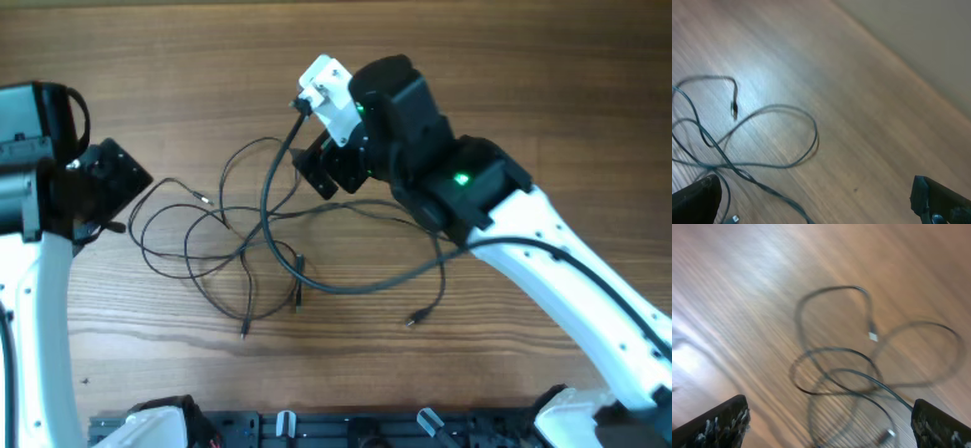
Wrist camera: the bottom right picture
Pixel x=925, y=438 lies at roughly 8 cm from the camera.
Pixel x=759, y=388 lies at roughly 34 cm from the camera.
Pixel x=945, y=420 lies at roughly 7 cm from the camera.
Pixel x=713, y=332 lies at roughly 33 cm from the camera.
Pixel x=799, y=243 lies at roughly 33 cm from the camera.
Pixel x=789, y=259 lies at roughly 33 cm from the camera.
